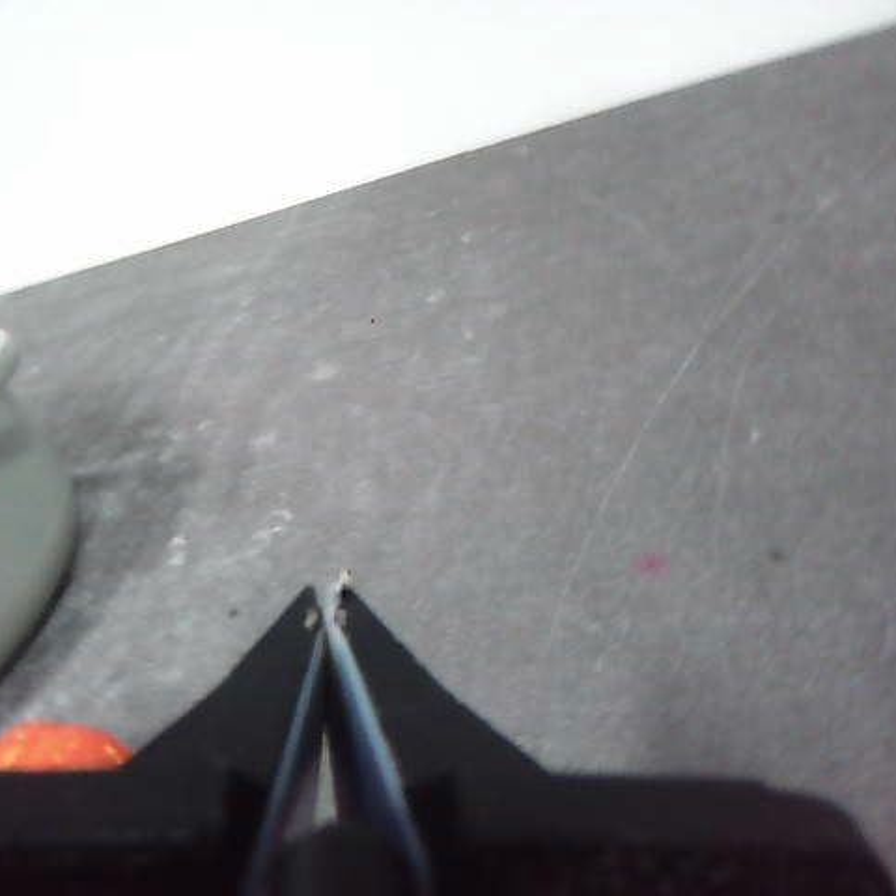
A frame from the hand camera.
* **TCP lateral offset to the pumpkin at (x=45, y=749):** Left 0.079m.
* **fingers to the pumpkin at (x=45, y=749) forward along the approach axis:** 0.076m.
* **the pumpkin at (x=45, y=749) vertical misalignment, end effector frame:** Down 0.094m.
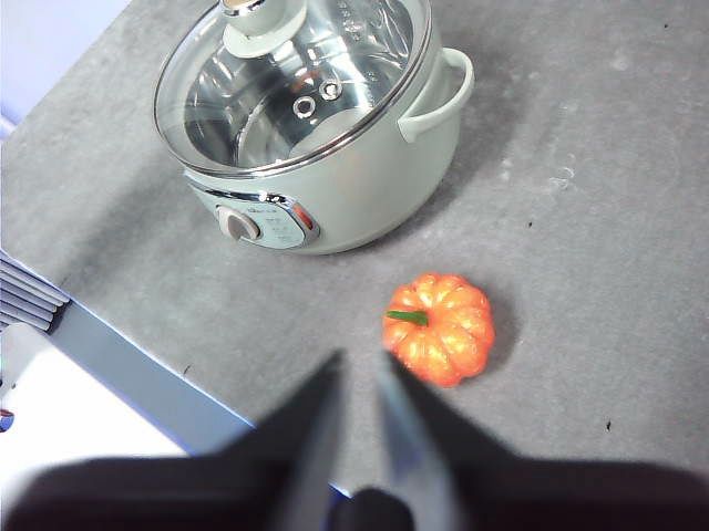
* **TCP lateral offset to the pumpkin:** Right 0.053m.
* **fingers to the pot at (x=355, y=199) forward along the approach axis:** 0.259m.
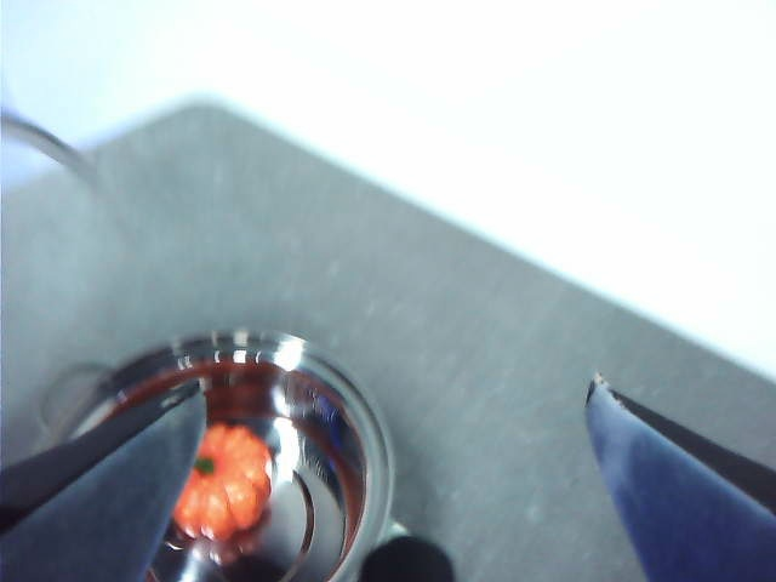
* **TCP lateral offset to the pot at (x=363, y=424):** Left 0.025m.
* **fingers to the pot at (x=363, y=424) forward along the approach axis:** 0.230m.
